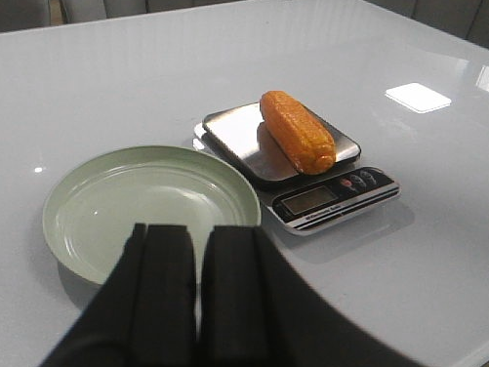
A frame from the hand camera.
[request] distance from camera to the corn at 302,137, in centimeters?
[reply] 46.8
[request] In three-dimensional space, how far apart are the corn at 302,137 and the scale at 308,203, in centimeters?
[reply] 6.5
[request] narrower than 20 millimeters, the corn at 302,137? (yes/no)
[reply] No
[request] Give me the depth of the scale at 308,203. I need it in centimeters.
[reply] 46.5
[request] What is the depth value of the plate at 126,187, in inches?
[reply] 19.5
